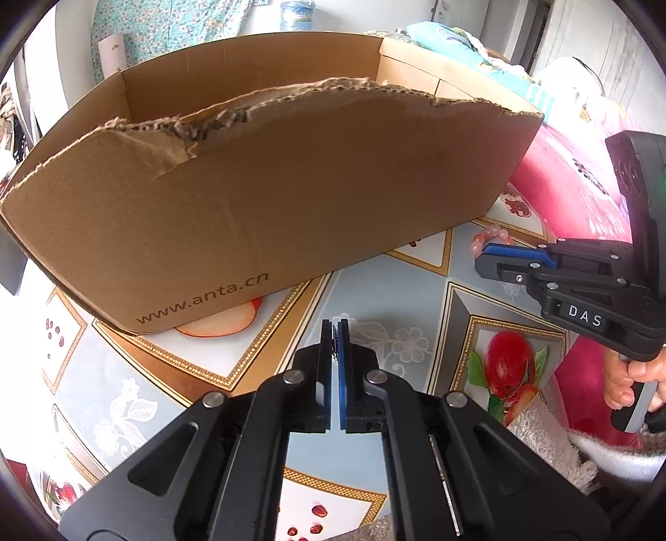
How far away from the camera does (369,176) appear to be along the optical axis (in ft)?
0.32

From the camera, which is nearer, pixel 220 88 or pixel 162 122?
pixel 162 122

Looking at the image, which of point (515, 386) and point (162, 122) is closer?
point (162, 122)

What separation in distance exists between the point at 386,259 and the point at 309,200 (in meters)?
0.09

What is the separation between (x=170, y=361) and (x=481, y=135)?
0.677ft

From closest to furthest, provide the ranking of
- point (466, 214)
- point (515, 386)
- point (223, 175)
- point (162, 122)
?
point (162, 122) < point (223, 175) < point (515, 386) < point (466, 214)

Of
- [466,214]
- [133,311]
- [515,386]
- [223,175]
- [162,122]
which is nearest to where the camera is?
[162,122]

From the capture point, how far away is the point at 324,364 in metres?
0.09

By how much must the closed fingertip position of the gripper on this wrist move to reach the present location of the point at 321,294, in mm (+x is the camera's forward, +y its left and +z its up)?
(17, 7, 18)

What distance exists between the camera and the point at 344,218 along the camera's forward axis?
115 millimetres

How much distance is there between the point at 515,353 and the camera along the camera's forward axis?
134 mm

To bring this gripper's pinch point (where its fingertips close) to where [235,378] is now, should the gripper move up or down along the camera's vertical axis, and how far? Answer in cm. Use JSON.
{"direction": "down", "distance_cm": 2.3}

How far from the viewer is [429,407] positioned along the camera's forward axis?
7.1cm

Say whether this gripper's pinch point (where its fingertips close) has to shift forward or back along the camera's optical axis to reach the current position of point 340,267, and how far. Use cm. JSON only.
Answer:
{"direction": "forward", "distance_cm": 2.4}

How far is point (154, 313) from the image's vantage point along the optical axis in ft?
0.34

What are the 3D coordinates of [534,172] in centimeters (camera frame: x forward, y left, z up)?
(25.8, -27.8, 12.8)

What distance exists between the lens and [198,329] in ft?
0.41

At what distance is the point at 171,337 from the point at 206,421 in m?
0.08

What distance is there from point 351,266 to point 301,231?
0.194 feet

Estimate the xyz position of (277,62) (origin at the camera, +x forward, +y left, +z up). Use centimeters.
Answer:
(20.2, 6.1, 21.3)

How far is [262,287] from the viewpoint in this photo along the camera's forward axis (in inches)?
5.18

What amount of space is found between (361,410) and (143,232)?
0.09 metres

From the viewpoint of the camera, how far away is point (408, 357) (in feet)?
0.43

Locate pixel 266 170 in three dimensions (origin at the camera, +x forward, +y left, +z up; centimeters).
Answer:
(7.4, 2.1, 3.0)

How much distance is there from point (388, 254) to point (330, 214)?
72 millimetres

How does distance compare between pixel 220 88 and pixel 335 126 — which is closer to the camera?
pixel 335 126

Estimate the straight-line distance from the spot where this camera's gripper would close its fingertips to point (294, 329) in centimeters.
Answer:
2.2
